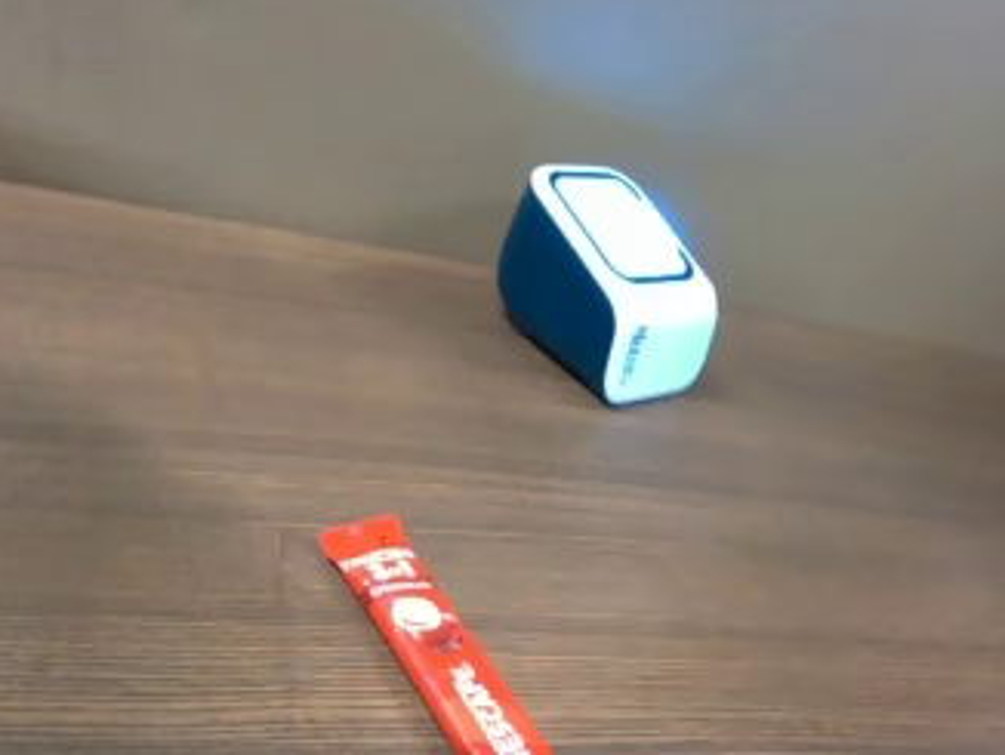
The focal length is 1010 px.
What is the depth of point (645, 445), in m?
0.520
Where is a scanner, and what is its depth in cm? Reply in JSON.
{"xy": [608, 285], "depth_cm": 51.5}
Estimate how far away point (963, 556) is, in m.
0.525
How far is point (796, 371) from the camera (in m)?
0.665
